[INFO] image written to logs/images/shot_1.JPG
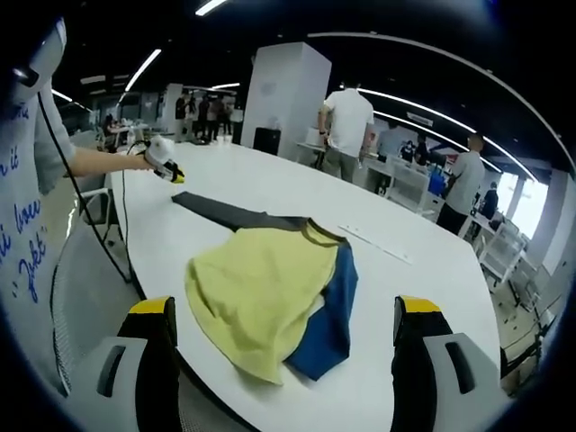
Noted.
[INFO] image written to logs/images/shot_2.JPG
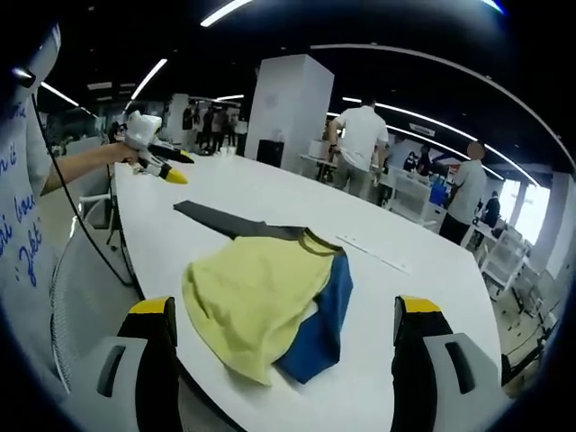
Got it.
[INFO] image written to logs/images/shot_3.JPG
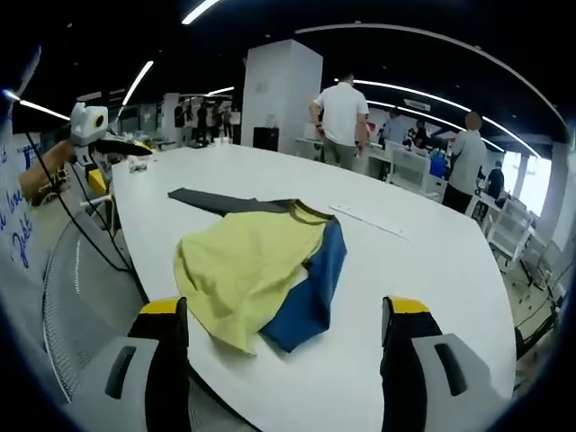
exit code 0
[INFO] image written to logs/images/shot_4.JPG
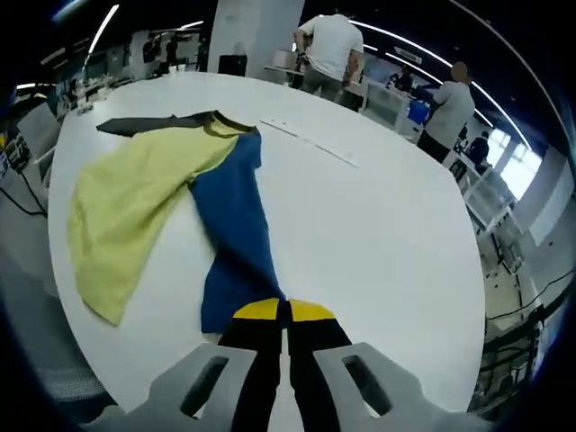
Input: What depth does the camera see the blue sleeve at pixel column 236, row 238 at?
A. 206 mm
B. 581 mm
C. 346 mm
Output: A.
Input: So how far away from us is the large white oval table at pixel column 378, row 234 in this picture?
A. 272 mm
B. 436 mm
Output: A.
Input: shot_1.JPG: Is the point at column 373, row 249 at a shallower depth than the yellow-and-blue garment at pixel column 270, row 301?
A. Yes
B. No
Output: B.
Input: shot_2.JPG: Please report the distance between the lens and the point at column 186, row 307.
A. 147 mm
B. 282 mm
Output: B.
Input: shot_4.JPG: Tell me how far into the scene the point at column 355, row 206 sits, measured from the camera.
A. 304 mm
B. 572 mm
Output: A.
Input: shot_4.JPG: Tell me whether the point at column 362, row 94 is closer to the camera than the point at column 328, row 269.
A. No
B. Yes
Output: A.
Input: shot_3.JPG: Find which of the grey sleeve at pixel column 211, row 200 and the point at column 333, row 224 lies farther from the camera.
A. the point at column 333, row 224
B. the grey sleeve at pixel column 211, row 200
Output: B.
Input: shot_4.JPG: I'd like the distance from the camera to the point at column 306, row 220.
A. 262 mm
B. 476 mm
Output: A.
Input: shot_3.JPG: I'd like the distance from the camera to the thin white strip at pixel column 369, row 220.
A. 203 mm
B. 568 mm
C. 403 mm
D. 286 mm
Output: B.
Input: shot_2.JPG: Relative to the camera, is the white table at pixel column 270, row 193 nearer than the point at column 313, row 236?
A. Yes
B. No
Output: B.
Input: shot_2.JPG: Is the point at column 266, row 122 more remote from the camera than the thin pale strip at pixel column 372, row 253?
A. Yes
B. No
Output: A.
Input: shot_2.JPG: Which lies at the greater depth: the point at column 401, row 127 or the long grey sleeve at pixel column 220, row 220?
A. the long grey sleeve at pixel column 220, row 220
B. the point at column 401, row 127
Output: B.
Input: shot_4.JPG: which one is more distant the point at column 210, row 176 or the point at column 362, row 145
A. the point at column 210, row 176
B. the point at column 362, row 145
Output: B.
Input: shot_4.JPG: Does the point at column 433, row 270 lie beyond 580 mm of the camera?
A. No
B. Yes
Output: A.
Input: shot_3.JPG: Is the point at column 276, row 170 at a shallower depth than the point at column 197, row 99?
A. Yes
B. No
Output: A.
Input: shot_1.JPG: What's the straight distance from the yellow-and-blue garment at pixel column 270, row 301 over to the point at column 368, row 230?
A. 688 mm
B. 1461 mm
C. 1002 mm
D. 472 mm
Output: D.
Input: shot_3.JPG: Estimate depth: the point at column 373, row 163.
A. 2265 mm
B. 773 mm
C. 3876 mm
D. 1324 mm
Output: A.
